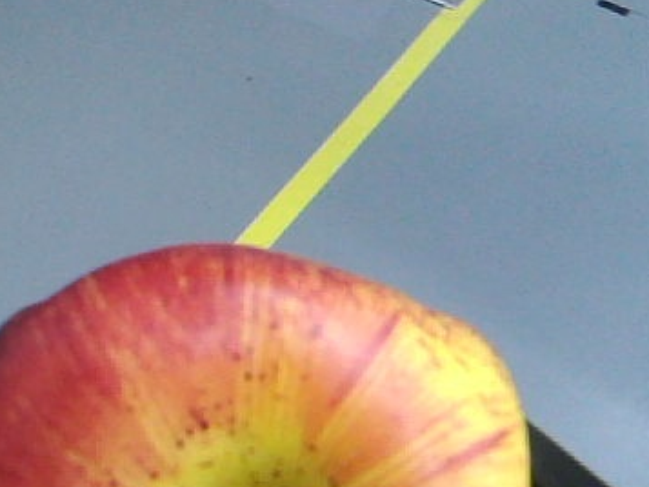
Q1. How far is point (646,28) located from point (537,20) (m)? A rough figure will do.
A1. Around 0.2 meters.

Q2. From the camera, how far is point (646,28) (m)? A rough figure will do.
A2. Around 1.9 meters.

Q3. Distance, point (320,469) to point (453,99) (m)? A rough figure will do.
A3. Around 1.7 meters.

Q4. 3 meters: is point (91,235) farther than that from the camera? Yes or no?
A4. No.

